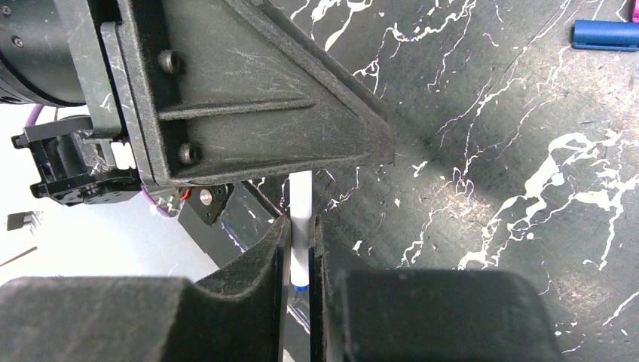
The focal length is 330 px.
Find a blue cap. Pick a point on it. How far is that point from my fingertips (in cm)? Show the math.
Where the fingertips would meet: pixel (301, 222), depth ~ 14.9 cm
Blue cap: pixel (600, 35), depth ~ 18.5 cm
Ahead = object depth - fingertip depth = 18.5 - 14.9 = 3.6 cm
Right of the fingertips ~ 16.8 cm
Down from the fingertips ~ -10.2 cm
Straight-line distance = sqrt(ahead**2 + right**2 + down**2) = sqrt(3.6**2 + 16.8**2 + (-10.2)**2) = 20.0 cm
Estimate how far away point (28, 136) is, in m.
0.278
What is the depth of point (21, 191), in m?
0.276
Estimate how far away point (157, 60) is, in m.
0.098
